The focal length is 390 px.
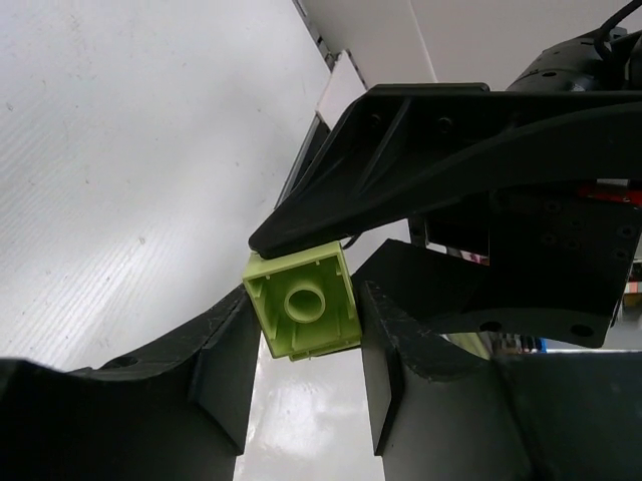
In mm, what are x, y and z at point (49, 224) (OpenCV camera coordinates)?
(-188, -15, 266)

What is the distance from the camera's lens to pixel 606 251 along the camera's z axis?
5.45 inches

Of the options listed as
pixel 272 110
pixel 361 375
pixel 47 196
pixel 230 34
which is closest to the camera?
pixel 47 196

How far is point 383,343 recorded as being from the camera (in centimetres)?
9.5

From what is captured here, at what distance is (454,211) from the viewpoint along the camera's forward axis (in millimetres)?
172

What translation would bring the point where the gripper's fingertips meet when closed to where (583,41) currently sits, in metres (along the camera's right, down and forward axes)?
(0.146, -0.127, 0.061)

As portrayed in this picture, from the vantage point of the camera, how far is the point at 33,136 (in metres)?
0.264

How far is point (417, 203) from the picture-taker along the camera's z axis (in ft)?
0.402

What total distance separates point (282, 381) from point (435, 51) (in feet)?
1.982

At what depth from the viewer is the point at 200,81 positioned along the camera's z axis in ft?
1.318

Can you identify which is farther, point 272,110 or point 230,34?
point 272,110

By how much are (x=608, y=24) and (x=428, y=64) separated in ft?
1.762

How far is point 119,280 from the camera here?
303 millimetres

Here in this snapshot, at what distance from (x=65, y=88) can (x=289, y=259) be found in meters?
0.269

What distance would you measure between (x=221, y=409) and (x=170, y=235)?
0.277 metres

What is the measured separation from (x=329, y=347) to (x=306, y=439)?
1.278 feet

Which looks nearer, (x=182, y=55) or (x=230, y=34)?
(x=182, y=55)

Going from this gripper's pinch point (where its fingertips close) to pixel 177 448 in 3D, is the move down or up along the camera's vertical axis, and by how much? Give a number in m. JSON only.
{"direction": "down", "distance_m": 0.021}

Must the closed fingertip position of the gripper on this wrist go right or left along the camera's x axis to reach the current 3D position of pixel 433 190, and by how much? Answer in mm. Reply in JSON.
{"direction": "right", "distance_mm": 40}

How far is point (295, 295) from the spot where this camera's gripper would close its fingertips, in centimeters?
1.3

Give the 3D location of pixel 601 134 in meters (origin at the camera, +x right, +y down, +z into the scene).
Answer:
(0.075, -0.030, 0.105)

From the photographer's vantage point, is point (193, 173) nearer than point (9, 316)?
No

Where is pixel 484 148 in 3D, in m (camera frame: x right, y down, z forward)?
(0.047, -0.029, 0.115)

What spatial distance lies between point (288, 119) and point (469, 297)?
430 mm

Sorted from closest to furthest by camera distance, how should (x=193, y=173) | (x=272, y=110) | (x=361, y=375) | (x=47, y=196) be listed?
1. (x=47, y=196)
2. (x=193, y=173)
3. (x=272, y=110)
4. (x=361, y=375)

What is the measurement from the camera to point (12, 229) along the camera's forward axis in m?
0.248

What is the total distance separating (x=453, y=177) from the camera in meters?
0.119
